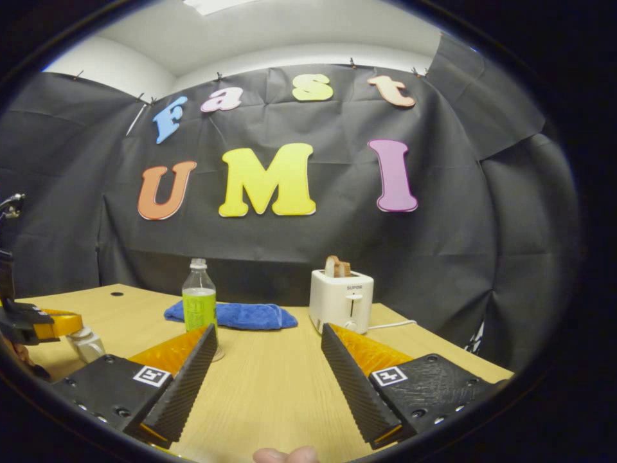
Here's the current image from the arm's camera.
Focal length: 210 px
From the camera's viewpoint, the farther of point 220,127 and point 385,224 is point 220,127.
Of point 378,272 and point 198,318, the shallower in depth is point 198,318.
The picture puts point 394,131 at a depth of 698 mm.
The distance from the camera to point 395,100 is 732 mm.
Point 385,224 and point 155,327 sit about 742 mm from each other.
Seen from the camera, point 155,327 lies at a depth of 342 mm.
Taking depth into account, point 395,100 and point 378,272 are 887 mm apart.
